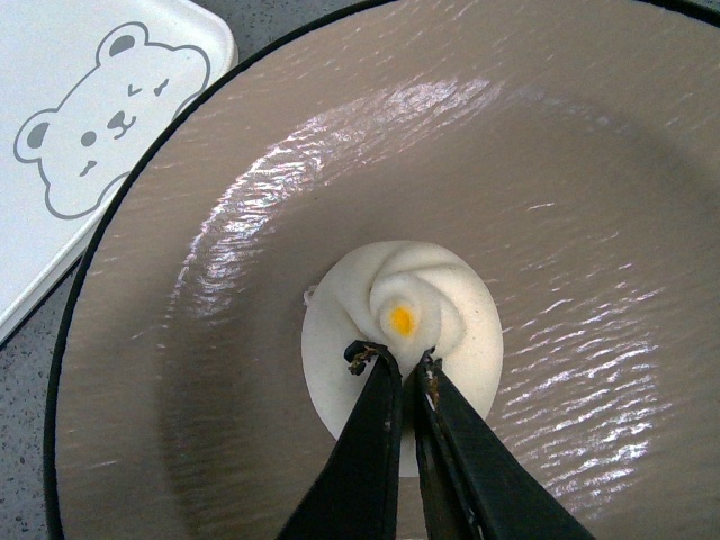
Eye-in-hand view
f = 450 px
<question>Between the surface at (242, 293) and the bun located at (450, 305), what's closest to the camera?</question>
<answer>bun located at (450, 305)</answer>
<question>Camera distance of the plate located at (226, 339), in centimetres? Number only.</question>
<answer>14.9</answer>
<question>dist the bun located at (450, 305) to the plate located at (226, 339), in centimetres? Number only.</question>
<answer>8.1</answer>
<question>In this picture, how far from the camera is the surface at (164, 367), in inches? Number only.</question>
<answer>5.5</answer>
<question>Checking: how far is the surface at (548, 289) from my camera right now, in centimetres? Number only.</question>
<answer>12.9</answer>
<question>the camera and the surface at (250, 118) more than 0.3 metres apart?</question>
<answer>no</answer>
